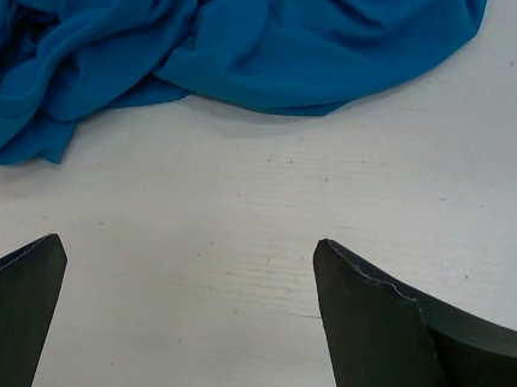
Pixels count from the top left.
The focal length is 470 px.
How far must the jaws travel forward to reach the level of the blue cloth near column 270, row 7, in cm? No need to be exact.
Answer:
21 centimetres
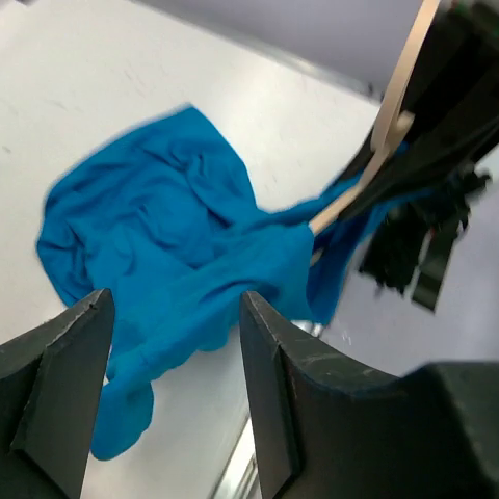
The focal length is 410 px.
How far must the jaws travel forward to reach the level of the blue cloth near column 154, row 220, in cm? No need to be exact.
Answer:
30 centimetres
